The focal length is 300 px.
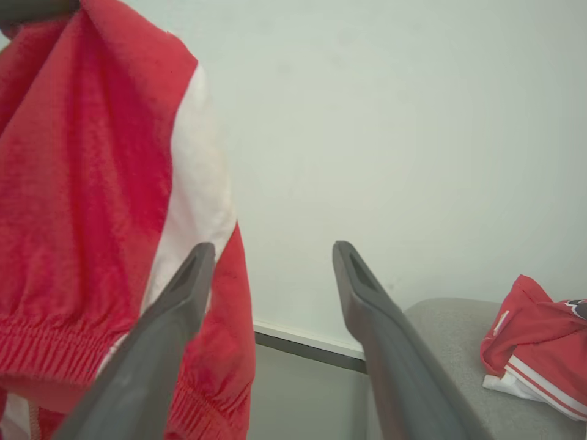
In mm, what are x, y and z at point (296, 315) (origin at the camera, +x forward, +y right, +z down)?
(711, 6, 234)

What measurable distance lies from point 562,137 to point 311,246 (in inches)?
18.83

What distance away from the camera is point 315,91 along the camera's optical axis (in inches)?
22.49

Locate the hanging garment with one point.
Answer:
(45, 183)

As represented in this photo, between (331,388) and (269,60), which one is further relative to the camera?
(331,388)

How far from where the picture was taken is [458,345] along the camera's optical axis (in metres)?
0.366

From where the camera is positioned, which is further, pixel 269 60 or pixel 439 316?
pixel 269 60

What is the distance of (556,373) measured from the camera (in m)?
0.260

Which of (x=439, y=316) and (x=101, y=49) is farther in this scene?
(x=439, y=316)

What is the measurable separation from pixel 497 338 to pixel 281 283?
0.460 metres

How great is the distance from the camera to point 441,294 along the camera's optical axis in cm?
61.0

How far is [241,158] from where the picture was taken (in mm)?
642

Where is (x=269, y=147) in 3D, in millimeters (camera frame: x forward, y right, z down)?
(621, -51, -148)

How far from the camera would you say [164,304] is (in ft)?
0.257

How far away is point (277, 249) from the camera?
677 millimetres

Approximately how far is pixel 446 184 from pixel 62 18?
0.576 meters

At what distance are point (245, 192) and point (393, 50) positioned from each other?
0.382m

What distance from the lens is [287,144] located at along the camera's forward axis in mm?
610
